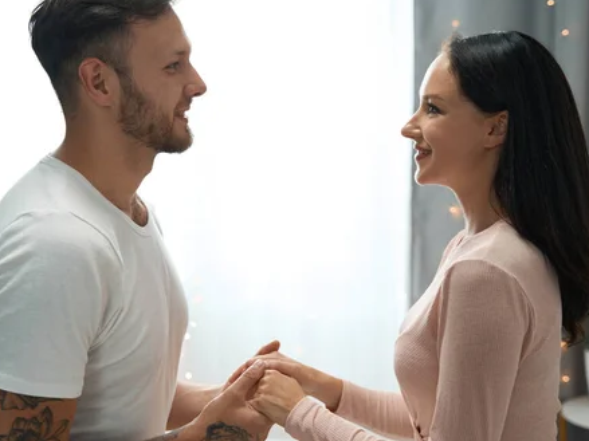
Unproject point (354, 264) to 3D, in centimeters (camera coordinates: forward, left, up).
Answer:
(335, -22, -16)

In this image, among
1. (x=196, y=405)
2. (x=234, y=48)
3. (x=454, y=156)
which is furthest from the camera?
(x=234, y=48)

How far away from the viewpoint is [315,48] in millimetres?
3276

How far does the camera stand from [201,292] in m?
3.37

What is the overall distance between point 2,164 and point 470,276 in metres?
2.32

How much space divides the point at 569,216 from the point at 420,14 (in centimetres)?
182

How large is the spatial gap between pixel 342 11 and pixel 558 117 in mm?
1805

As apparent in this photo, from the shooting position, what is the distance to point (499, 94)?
62.2 inches

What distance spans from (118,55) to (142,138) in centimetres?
15

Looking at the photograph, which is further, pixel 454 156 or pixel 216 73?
pixel 216 73

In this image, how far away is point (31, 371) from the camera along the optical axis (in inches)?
51.7

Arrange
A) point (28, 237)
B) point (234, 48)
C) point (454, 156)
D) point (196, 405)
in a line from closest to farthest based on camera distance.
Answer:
point (28, 237), point (454, 156), point (196, 405), point (234, 48)

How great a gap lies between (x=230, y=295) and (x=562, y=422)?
1298 mm

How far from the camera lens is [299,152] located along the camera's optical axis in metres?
3.31

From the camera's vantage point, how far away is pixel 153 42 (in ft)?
5.13

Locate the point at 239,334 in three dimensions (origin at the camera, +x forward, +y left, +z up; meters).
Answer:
(3.40, 0.21, -0.43)

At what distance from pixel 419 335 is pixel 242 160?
71.3 inches

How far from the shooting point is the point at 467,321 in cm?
145

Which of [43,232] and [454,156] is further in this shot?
[454,156]

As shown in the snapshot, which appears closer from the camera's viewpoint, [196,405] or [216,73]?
[196,405]

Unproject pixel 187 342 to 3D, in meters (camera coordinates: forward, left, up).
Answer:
(3.38, 0.40, -0.46)

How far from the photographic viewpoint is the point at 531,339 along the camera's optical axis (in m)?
1.51

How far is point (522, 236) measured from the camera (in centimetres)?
157
